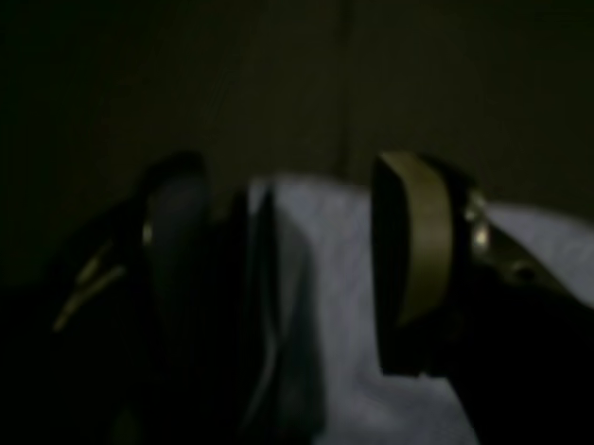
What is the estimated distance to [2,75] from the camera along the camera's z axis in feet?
0.583

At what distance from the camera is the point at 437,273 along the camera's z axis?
0.280 feet

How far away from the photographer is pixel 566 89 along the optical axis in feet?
0.795

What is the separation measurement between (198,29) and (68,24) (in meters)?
0.048

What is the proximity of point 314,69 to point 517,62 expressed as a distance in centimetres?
10.3

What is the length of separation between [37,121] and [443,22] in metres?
0.183

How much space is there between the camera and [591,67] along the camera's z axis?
0.253 m

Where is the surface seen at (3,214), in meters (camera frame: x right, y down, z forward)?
(-0.089, -0.002, 0.156)

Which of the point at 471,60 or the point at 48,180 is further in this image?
the point at 471,60

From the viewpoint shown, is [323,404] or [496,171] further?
[496,171]

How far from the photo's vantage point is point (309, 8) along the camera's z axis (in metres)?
0.229

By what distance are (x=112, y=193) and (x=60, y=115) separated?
0.035 metres

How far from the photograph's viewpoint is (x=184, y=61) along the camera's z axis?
0.198 m

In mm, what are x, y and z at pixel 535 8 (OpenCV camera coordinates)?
(123, -110, 264)

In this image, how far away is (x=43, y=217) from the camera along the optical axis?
0.520 ft

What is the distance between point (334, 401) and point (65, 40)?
0.159 m

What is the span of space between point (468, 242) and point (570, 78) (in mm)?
204

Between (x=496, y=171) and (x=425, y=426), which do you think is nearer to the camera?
(x=425, y=426)

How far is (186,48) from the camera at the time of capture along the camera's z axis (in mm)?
202

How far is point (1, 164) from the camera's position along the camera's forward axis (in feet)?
0.535

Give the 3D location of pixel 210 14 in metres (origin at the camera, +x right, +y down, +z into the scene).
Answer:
(-0.036, -0.085, 0.213)
